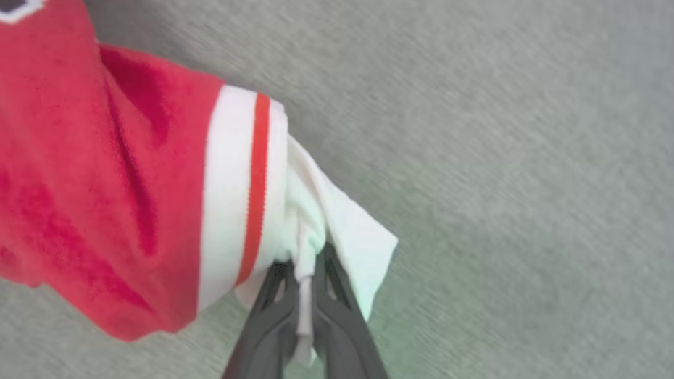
The camera sees the point at [425, 105] at a depth of 152 mm.
From the lens, the point at [464, 127] is about 154 mm away.
Looking through the camera, the point at [447, 292] is about 143 mm away.
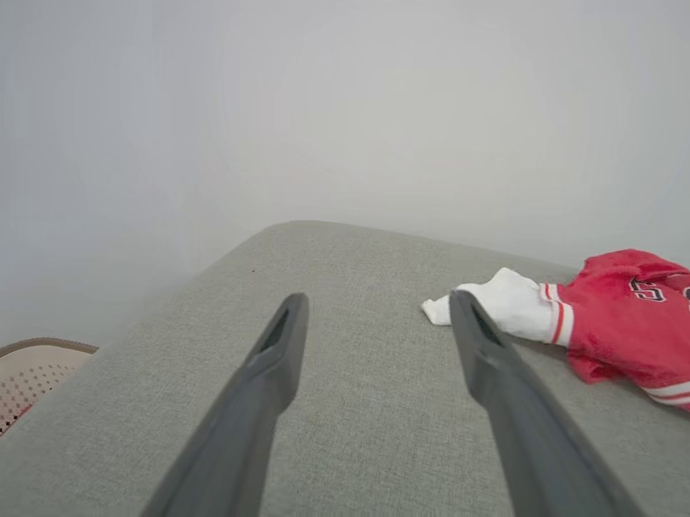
The camera sees the point at [435, 401] at a depth of 253 mm.
From the lens, the point at [139, 439] is about 238 mm away.
Looking through the camera, the point at [181, 20] is about 670 mm away.
